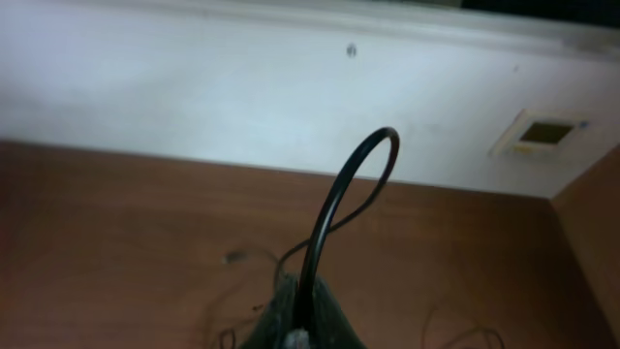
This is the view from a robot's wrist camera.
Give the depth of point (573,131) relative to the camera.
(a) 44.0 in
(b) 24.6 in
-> b
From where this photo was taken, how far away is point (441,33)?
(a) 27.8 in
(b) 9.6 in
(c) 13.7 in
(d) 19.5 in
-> d
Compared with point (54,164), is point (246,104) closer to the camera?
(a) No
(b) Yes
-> b
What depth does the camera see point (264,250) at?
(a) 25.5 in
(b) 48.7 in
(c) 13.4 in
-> a
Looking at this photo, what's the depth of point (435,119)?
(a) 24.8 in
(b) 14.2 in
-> a
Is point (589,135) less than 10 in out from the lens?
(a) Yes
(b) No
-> b
